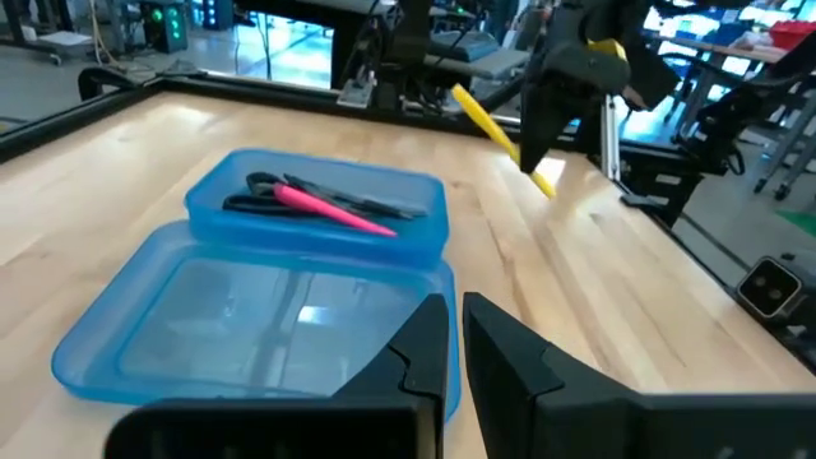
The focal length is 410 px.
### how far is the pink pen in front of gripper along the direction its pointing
11.2 inches

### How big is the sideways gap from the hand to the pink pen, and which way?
Left: 4.7 inches

